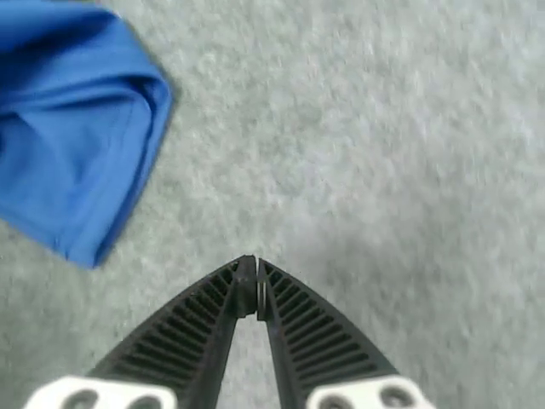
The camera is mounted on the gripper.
A string stretched from the blue shirt @ (69, 127) to pixel (117, 187) would measure 4 cm.
The camera is separated from the blue shirt @ (69, 127) by 19 cm.
From the lens, pixel (129, 78) is about 19 cm away.
Seen from the camera, of pixel (490, 241) and pixel (117, 187) the further one is pixel (490, 241).
The z-distance from the camera to pixel (480, 343) is 23 cm.
